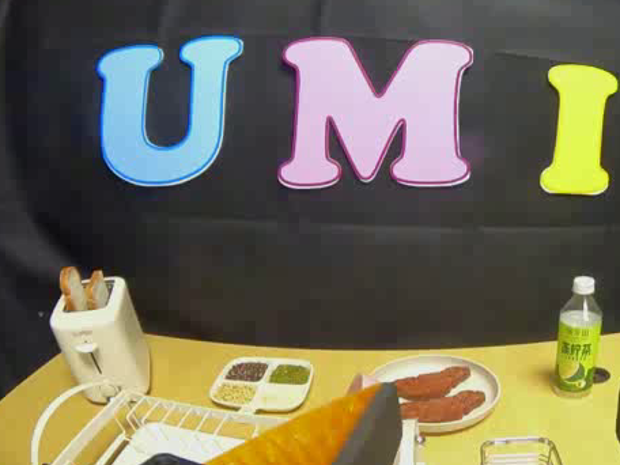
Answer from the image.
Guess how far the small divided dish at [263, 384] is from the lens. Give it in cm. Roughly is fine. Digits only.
67
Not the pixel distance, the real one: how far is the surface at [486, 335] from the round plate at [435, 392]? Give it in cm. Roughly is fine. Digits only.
28
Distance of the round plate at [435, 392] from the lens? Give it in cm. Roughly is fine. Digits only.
59
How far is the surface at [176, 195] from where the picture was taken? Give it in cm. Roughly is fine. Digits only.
83
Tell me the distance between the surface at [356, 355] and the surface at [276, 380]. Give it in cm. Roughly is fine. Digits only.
16
